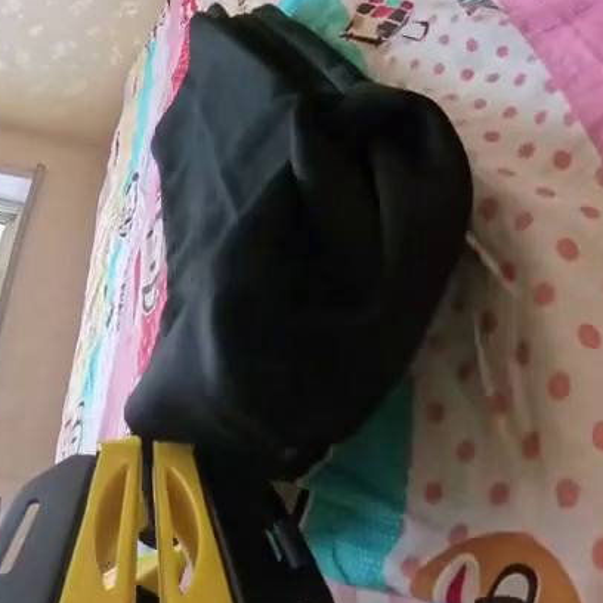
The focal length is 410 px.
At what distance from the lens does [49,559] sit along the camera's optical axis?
0.056 metres

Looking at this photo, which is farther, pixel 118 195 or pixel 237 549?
pixel 118 195

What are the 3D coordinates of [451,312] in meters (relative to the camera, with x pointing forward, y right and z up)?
(0.163, 0.057, -0.001)

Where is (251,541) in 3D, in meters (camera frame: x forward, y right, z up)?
(0.076, -0.008, -0.049)

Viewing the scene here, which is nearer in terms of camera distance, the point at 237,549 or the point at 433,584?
the point at 237,549

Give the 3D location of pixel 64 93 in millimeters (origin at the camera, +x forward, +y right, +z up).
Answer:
(1447, -821, 902)

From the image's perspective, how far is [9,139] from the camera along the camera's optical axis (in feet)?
4.858

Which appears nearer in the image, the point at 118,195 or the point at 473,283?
the point at 473,283

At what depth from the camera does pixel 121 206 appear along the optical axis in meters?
0.889

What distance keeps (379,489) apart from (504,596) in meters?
0.065

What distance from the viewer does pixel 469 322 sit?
0.155 metres

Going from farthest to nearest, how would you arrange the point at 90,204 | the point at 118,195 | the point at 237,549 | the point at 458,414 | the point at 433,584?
the point at 90,204 → the point at 118,195 → the point at 458,414 → the point at 433,584 → the point at 237,549

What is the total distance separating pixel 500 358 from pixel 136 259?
1.924 ft

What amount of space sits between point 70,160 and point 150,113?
889mm

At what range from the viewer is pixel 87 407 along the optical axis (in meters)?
0.651

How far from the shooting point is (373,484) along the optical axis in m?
0.154

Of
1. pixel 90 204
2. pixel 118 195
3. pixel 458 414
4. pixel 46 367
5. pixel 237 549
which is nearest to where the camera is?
pixel 237 549

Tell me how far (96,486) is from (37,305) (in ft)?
4.749

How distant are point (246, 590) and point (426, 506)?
0.296 ft

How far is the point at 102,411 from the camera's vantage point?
22.33 inches

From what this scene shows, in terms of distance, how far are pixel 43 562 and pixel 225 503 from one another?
43mm

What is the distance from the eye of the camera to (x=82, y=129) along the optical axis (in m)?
1.612

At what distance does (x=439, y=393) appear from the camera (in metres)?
0.152
